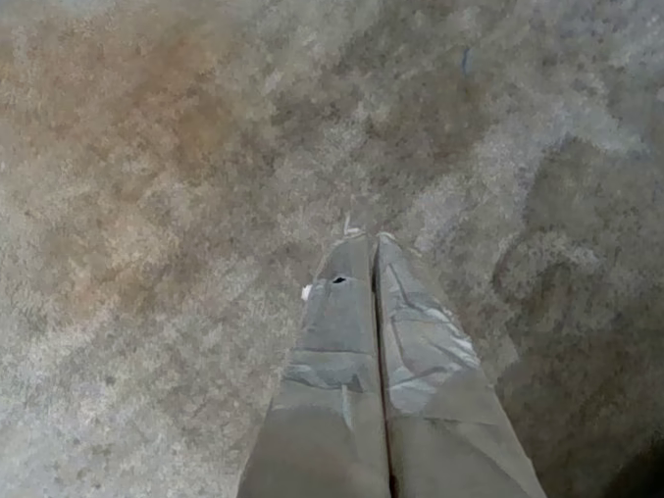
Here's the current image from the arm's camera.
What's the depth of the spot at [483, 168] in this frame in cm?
55.2
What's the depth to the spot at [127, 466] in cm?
54.8
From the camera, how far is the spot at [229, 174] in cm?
55.0
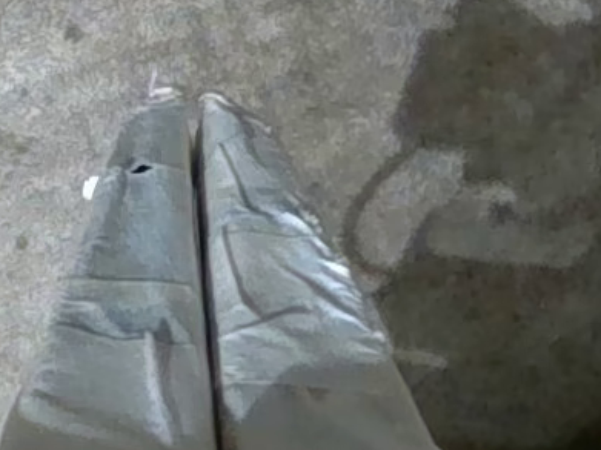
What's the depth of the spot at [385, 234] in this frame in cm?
53.0
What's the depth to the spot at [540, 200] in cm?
54.0
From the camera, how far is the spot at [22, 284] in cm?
50.5
